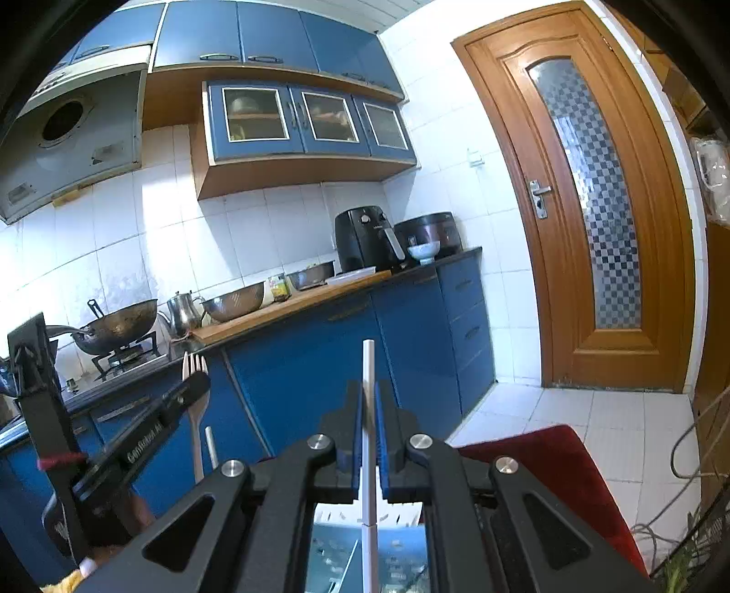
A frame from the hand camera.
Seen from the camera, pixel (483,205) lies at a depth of 124.1 centimetres.
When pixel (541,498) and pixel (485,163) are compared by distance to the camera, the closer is pixel (541,498).
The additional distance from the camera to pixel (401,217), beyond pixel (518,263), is 41.2 centimetres.
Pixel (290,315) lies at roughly 67.5 centimetres from the camera.
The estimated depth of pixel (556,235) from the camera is 101.9 centimetres.
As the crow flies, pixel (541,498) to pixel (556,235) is 133.4 centimetres.
